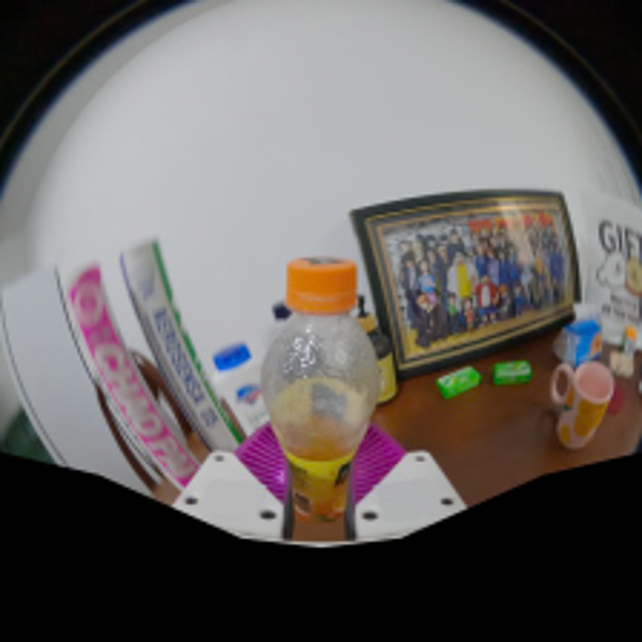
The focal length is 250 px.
From the camera, how far is the framed group photograph near (468, 279)? Use a full sentence.

In camera coordinates, the framed group photograph near (468, 279) has a depth of 44.6 centimeters.

Distance from the framed group photograph near (468, 279) to the blue cap near (233, 356)? Use a full sentence.

The estimated distance from the framed group photograph near (468, 279) to the blue cap near (233, 356) is 45.8 centimeters.

From where this photo was taken, how far away is the wooden desk near (488, 431)? Use a full sentence.

The camera sees the wooden desk near (488, 431) at a depth of 29.2 centimeters.

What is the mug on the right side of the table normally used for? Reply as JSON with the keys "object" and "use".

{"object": "mug", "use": "holding drinks"}

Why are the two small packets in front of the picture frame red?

They're green, not red.

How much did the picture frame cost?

I can't tell the frame's price from the photo.

Could you check if the blue cap near (233, 356) is closer to the camera than 50 centimeters? Write 1 for yes and 0 for no.

1

